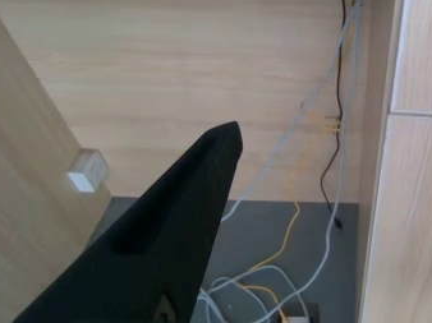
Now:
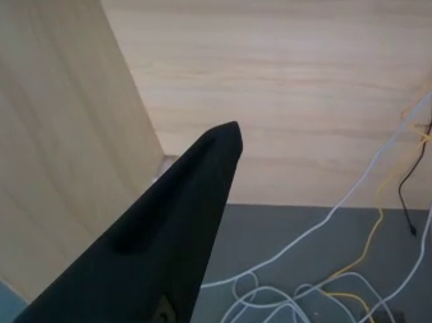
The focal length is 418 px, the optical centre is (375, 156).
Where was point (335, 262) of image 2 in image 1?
[256, 254]
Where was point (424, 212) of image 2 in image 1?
[352, 206]
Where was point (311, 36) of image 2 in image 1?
[197, 28]
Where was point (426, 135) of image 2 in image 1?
[335, 128]
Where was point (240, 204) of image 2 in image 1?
hidden
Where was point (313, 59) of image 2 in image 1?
[205, 51]
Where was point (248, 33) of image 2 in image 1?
[136, 26]
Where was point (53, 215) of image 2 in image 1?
out of view
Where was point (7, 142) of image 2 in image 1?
out of view
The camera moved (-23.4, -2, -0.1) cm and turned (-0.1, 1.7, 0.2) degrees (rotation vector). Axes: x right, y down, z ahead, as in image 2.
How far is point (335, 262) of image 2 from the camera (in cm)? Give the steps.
Match in image 1: (256, 254)
Lens distortion: small
Corrected for the turn = (256, 254) rotated by (0.1, -1.7, -0.2) degrees = (243, 255)
Parallax in x = 243 − 335 = -92 px
Pixels from centre = 243 − 375 = -132 px
Depth = (focal length × move right − pixels from centre × move ahead) ÷ parallax = (418 × (-23.4) − (-132) × (-0.1)) ÷ (-92) = (-9781.2 − 13.2) ÷ (-92) = -9794.4 ÷ (-92) = 106.5 cm
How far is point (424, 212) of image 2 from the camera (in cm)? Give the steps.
Match in image 1: (352, 206)
Lens distortion: small
Corrected for the turn = (352, 206) rotated by (0.1, -1.7, -0.2) degrees = (340, 205)
Parallax in x = 340 − 424 = -84 px
Pixels from centre = 340 − 375 = -35 px
Depth = (focal length × move right − pixels from centre × move ahead) ÷ parallax = (418 × (-23.4) − (-35) × (-0.1)) ÷ (-84) = (-9781.2 − 3.5) ÷ (-84) = -9784.7 ÷ (-84) = 116.5 cm
